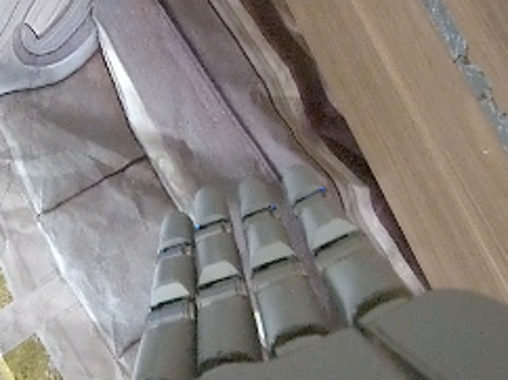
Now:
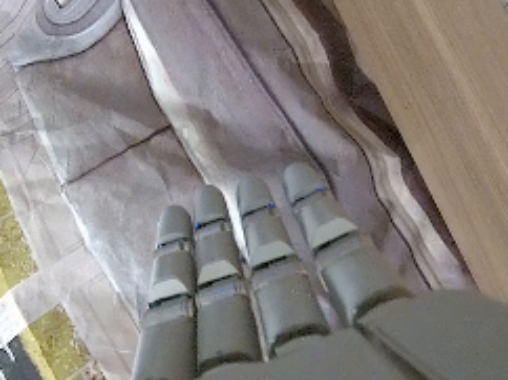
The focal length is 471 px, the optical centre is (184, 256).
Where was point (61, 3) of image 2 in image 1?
[39, 33]
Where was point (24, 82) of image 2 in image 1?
[0, 111]
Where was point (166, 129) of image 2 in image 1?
[142, 159]
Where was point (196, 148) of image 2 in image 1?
[171, 178]
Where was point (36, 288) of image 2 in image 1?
[11, 318]
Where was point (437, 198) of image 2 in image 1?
[404, 227]
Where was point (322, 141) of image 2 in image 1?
[294, 172]
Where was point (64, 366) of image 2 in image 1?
out of view
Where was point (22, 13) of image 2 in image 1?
out of view
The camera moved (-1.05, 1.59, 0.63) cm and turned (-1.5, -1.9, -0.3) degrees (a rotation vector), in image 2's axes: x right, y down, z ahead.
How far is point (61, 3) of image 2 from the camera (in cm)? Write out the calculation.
Same point in image 1: (39, 33)
Lens distortion: small, but non-square pixels can throw off triangulation
Depth by eye ≈ 61.1 cm
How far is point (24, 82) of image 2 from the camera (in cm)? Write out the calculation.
Same point in image 1: (0, 111)
Lens distortion: small, but non-square pixels can throw off triangulation
Depth by eye ≈ 61.0 cm
